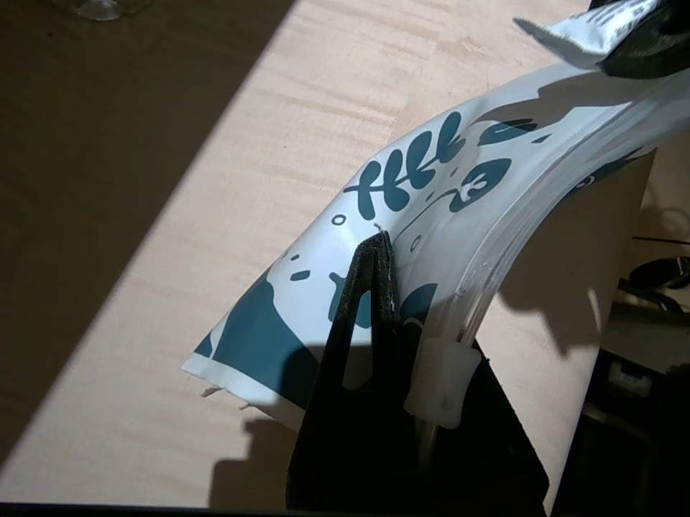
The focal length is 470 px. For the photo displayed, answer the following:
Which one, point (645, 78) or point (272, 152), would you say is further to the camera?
point (272, 152)

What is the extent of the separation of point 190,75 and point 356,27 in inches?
3.52

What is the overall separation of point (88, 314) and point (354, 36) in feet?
0.615

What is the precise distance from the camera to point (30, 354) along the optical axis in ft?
0.634

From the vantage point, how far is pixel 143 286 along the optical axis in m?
0.203

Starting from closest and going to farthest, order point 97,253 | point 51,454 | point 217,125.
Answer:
point 51,454 → point 97,253 → point 217,125

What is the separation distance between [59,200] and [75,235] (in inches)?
0.78

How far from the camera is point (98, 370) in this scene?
19.2 cm

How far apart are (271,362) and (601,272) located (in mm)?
167

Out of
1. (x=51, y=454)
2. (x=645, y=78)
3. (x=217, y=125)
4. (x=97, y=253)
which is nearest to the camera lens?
(x=645, y=78)

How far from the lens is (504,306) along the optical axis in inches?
7.95

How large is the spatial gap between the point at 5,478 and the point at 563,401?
22.6 centimetres

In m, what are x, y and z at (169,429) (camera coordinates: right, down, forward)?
(-0.070, 0.069, 0.185)

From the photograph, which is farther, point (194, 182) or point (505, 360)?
point (194, 182)

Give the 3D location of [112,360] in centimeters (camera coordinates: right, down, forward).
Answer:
(-9.6, 4.3, 19.3)

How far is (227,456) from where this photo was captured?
0.598 feet

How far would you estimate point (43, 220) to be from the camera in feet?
0.697

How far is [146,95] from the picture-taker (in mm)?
234

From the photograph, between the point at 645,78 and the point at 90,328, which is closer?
the point at 645,78

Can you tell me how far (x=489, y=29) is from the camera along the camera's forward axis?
0.816 ft

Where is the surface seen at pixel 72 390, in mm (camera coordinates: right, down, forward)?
(-111, 54, 189)

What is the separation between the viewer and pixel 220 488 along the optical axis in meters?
0.178

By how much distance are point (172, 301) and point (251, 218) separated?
5.0 cm
